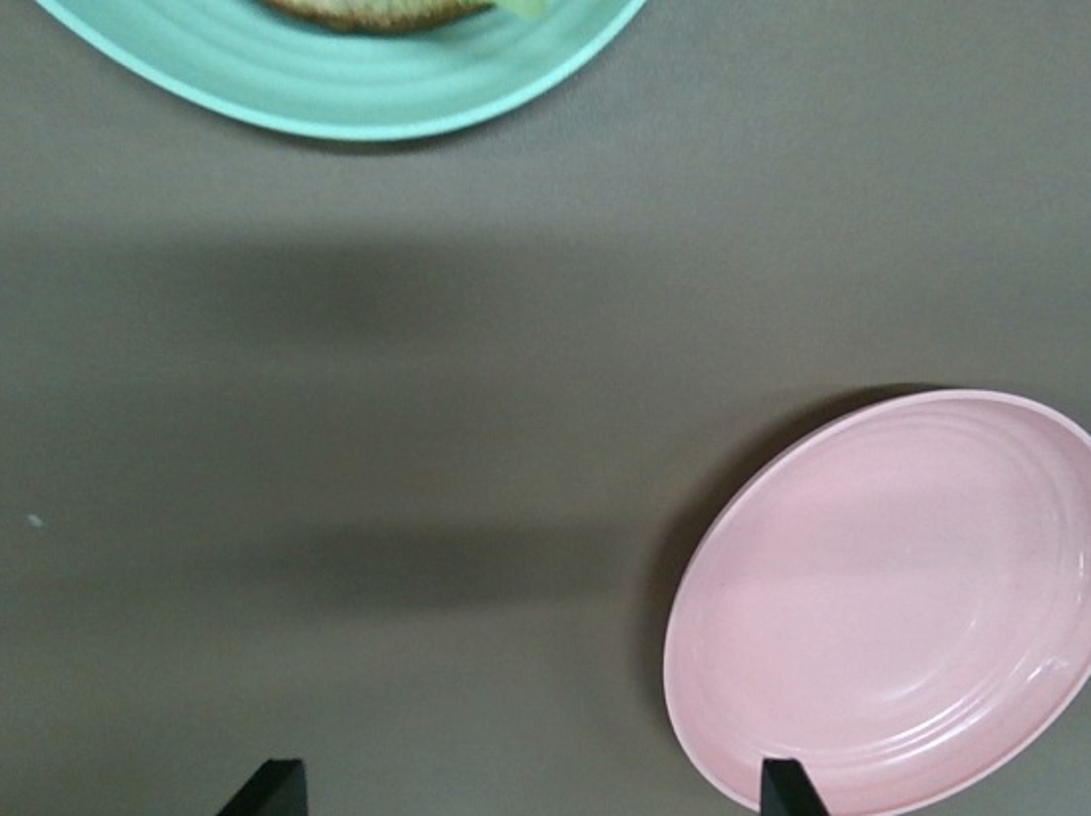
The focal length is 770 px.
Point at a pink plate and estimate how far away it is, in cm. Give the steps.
Location: (903, 596)
Edges: (709, 777), (1085, 432)
Apparent size = sqrt((1085 - 709)^2 + (777 - 432)^2) = 510 px
Physical size: about 19.4 cm
Distance from the camera = focal length * physical size / apparent size = 770 * 19.4 / 510 = 29.3 cm
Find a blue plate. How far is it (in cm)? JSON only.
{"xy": [271, 70], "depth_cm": 20.3}
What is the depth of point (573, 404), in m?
0.266
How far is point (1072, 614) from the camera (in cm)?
32.7
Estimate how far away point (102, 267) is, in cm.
22.4
